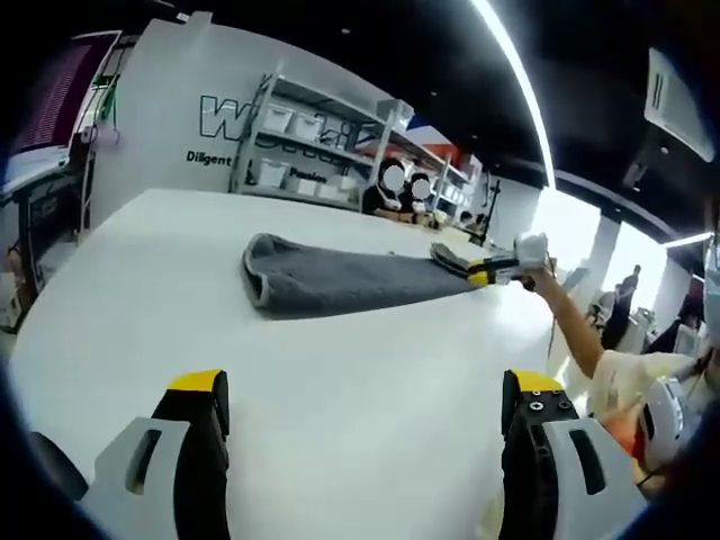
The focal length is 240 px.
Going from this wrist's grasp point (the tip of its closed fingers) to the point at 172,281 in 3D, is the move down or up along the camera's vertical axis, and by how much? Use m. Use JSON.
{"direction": "up", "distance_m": 0.037}

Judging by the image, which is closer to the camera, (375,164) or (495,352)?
(495,352)

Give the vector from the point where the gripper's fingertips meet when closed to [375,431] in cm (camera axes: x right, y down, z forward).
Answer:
(1.1, 6.4, 1.8)

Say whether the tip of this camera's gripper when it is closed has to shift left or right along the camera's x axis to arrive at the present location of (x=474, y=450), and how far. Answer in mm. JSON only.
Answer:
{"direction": "right", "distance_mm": 89}

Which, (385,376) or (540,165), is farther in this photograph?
(540,165)

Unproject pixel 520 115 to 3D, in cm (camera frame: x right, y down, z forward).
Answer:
(237.1, -235.3, 245.4)

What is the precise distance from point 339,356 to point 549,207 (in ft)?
19.389

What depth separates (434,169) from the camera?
407.1 centimetres

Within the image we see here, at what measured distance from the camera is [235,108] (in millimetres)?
1771

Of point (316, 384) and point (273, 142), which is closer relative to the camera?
point (316, 384)

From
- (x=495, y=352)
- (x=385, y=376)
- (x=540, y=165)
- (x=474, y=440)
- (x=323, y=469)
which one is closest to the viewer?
(x=323, y=469)

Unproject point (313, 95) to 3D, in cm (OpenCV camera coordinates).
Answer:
(-51.1, -177.3, 189.9)

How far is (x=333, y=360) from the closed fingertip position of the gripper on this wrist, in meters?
0.091

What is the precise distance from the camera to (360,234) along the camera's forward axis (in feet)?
2.663

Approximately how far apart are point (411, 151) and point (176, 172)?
3.243 metres

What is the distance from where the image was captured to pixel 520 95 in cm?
193.1

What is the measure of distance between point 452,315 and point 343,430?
29.8 cm

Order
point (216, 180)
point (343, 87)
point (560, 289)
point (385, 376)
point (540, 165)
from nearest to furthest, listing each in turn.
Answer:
1. point (385, 376)
2. point (560, 289)
3. point (216, 180)
4. point (343, 87)
5. point (540, 165)

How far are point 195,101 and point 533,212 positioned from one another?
6.281 meters

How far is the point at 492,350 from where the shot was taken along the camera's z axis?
0.975 feet

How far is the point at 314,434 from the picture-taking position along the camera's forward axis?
12.7 centimetres

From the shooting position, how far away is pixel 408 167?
3007mm

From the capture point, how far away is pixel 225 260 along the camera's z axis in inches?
12.92

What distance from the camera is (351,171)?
3.073 metres

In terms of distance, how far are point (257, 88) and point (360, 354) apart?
280.1 centimetres

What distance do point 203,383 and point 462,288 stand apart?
1.777 feet

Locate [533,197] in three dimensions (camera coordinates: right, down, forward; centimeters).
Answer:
(395.0, -170.0, 433.4)
